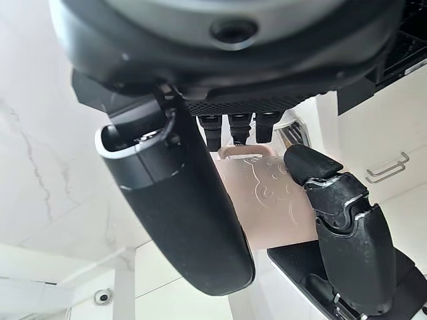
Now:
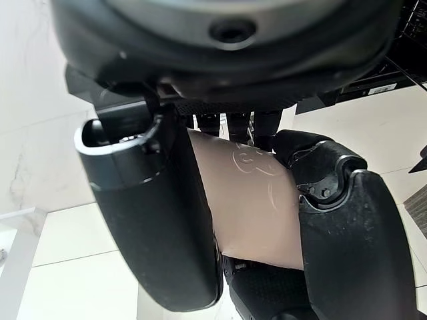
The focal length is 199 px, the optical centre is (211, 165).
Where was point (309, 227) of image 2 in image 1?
on the gripper
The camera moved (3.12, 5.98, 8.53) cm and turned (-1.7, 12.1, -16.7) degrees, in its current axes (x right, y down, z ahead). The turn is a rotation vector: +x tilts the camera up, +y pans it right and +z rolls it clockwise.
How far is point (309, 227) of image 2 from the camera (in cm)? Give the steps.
Match in image 1: it moves with the camera, so can't triangulate
Depth by eye ~ 7.3 cm
